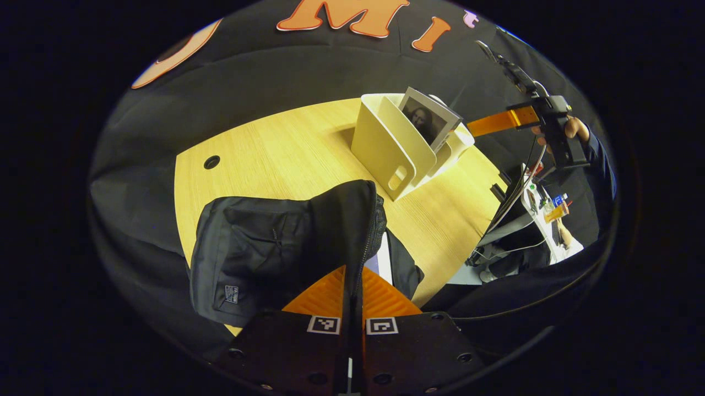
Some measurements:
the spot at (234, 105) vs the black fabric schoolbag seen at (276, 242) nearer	the black fabric schoolbag seen at (276, 242)
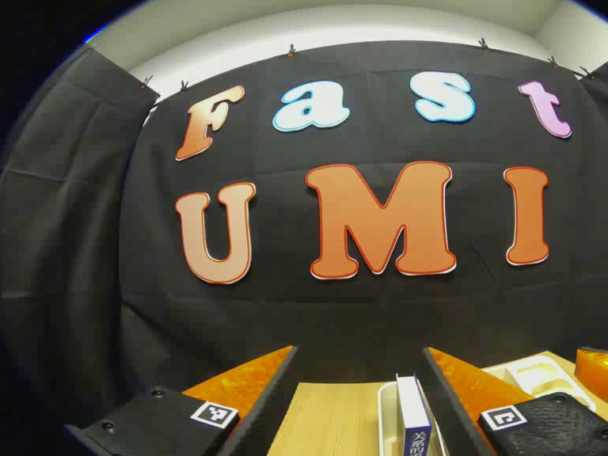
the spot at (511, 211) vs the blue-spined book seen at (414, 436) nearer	the blue-spined book seen at (414, 436)
